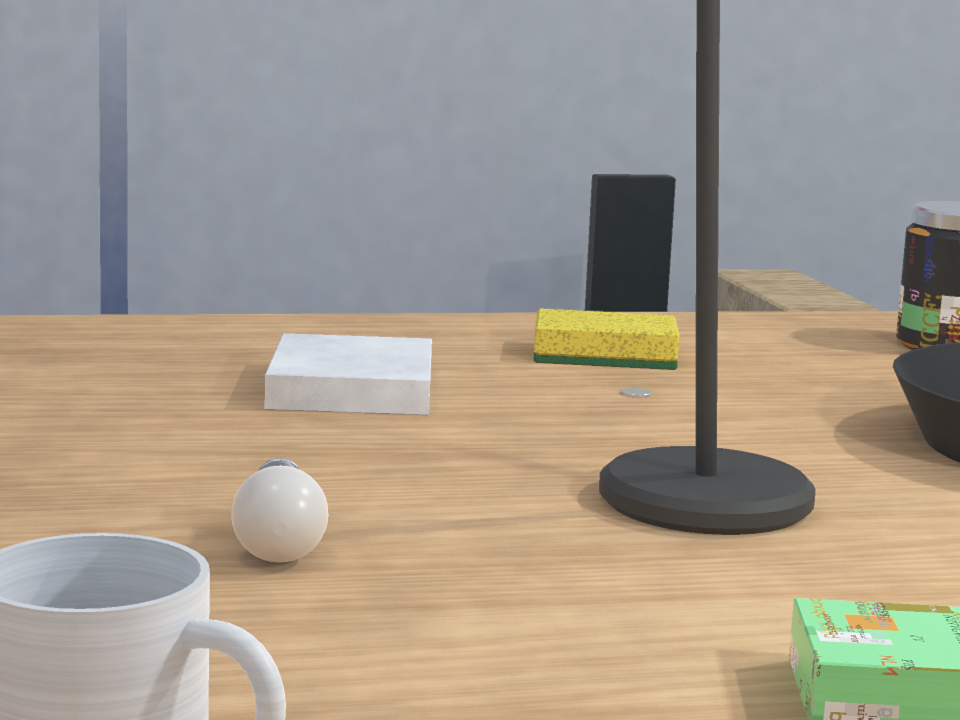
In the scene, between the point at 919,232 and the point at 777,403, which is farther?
the point at 919,232

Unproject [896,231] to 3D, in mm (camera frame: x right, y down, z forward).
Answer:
(1008, -311, 4355)

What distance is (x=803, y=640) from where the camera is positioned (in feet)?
2.43

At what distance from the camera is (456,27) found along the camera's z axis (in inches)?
172.48

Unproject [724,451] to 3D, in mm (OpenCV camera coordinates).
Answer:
(142, 53, 1044)

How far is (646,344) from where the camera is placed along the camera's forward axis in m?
1.32

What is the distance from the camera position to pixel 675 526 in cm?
95.1

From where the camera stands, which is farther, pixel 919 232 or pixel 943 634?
pixel 919 232

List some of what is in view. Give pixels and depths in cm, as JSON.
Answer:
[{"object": "bulb", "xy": [279, 512], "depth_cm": 85.4}, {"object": "coin", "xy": [636, 392], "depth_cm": 124.4}]

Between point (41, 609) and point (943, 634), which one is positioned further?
point (943, 634)

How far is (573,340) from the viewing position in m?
1.32

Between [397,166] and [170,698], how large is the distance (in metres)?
3.92

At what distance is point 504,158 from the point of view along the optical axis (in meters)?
4.43

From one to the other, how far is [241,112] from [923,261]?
3274 millimetres

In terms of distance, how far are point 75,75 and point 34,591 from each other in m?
4.05

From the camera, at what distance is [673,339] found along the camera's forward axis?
1320 mm

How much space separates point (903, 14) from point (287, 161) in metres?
1.54

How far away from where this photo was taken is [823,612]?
0.76 meters
